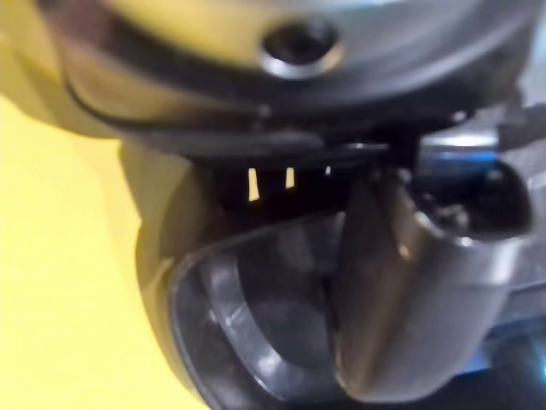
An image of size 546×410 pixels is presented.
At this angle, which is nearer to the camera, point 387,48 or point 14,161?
point 387,48

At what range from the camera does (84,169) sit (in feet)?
0.28

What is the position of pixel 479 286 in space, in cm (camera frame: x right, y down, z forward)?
(3.7, 1.3, 4.8)

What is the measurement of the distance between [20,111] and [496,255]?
0.12 m

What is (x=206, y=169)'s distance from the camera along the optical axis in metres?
0.09

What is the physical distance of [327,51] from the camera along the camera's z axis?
0.148 feet

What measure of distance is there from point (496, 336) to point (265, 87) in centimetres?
16.3

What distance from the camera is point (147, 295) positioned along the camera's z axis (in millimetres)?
98

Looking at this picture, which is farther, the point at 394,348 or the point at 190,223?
the point at 190,223

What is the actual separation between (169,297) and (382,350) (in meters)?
0.07

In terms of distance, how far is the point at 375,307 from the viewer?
6.1cm

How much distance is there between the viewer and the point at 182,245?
0.301ft

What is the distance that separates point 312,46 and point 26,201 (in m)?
0.09

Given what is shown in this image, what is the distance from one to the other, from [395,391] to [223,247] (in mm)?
65

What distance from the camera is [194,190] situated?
97 millimetres

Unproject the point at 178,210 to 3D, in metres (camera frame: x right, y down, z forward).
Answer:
(-0.040, -0.003, 0.097)

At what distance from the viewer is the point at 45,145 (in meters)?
0.08

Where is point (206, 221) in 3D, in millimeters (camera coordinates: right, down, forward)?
(-29, 1, 93)

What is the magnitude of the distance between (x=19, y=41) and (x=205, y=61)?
0.218 ft

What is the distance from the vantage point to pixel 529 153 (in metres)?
0.09

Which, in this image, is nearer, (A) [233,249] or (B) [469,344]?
(B) [469,344]
